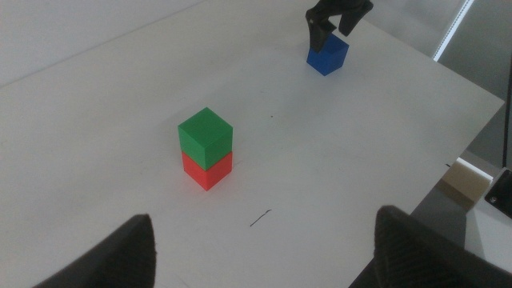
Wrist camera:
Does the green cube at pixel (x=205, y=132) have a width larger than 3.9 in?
Nope.
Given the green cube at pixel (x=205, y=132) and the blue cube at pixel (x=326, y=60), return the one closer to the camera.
The green cube is nearer.
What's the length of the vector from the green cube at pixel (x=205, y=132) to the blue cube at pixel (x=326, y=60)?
approx 0.317 m
